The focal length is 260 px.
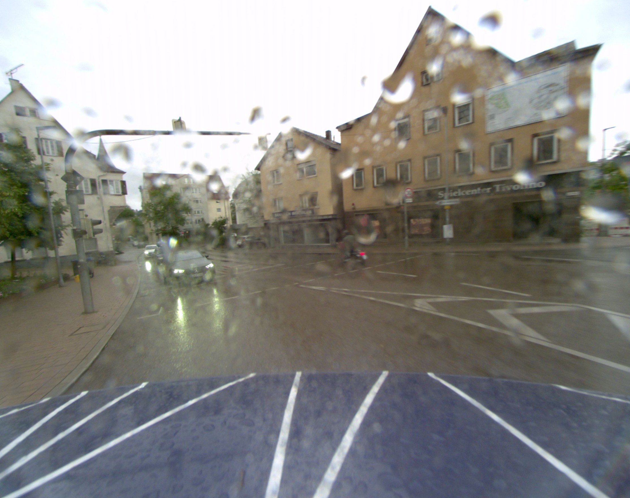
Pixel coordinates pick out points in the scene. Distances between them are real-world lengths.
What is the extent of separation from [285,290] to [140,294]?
23.7 feet

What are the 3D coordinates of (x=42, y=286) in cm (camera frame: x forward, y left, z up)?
(1201, 1368, -188)

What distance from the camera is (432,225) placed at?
17459 mm

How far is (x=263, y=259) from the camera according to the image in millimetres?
19209

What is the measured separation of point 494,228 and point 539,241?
2.86m

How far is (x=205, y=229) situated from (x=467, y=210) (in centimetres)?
5965

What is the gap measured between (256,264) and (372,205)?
31.8 feet

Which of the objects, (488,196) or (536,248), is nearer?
(536,248)

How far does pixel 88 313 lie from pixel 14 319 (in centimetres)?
258

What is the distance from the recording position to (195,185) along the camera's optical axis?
210ft

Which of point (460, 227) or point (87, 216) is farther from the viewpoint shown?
point (87, 216)

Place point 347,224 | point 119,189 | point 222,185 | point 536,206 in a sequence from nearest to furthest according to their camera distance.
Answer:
point 536,206
point 347,224
point 119,189
point 222,185

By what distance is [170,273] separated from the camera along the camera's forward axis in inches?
427

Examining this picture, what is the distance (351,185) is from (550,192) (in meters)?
11.5

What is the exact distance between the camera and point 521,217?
16344mm

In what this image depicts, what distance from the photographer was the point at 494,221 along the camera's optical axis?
51.2 feet

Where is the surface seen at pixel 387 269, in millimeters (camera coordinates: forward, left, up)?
(10532, -2863, -812)

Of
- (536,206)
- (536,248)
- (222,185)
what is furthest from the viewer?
(222,185)

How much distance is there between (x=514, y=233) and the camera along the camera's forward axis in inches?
638

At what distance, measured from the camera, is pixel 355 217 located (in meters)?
20.8

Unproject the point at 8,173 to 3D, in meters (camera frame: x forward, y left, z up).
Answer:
(13.32, 17.39, 4.23)

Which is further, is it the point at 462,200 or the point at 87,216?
the point at 87,216

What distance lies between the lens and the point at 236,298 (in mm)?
7865
